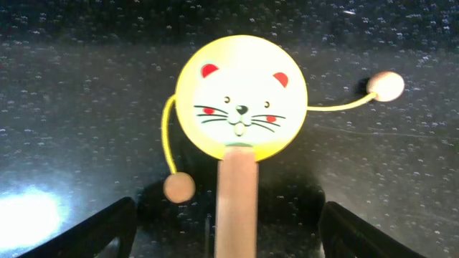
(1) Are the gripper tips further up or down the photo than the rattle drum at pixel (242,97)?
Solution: down
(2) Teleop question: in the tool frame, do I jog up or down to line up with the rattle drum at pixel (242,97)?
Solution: up
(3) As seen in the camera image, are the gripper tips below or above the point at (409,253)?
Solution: above
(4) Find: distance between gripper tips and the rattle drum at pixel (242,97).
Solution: 4 cm
